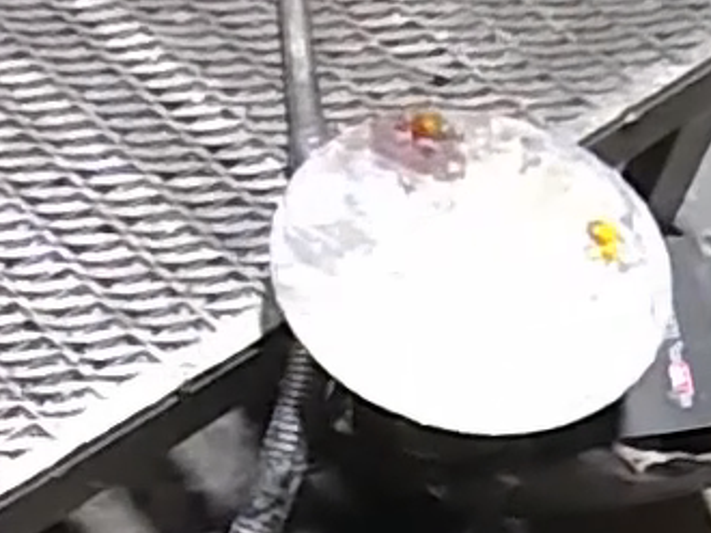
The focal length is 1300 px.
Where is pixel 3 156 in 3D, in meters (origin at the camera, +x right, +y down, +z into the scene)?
(-0.168, -0.052, 0.619)

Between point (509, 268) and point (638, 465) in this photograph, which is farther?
point (638, 465)

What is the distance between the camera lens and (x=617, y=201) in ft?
1.874

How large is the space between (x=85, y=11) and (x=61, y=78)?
4.6cm

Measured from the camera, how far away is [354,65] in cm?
67.6

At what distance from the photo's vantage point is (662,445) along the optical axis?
617mm

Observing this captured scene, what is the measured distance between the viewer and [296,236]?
54.9 centimetres

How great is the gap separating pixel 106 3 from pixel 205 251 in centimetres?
17.0

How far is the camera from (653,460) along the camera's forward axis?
621mm

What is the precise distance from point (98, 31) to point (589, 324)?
0.302 meters

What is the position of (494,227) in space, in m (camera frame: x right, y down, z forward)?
(0.059, -0.016, 0.565)

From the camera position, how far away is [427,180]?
571mm

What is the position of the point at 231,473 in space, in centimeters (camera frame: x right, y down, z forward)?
(-7.3, 12.2, 75.4)

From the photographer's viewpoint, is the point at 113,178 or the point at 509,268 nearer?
the point at 509,268

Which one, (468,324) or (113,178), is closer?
(468,324)

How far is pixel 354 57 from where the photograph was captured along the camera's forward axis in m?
0.679

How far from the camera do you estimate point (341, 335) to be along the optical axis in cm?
52.1

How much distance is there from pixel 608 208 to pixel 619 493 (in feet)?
0.572

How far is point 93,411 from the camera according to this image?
53.4cm

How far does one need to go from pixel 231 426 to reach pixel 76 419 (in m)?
0.230

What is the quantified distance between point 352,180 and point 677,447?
0.205m
